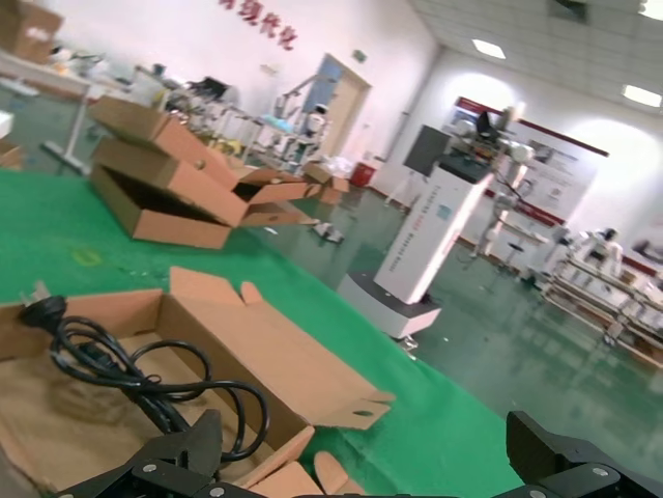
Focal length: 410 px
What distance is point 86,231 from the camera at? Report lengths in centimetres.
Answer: Somewhere near 63.2 centimetres.
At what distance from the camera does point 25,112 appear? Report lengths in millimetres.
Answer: 3628 millimetres.
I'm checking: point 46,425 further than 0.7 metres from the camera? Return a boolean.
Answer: False
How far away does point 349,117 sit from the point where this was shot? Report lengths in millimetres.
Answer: That's 6617 millimetres.
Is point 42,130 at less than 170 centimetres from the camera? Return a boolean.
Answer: False
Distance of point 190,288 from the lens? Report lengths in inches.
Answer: Estimated at 21.3 inches.
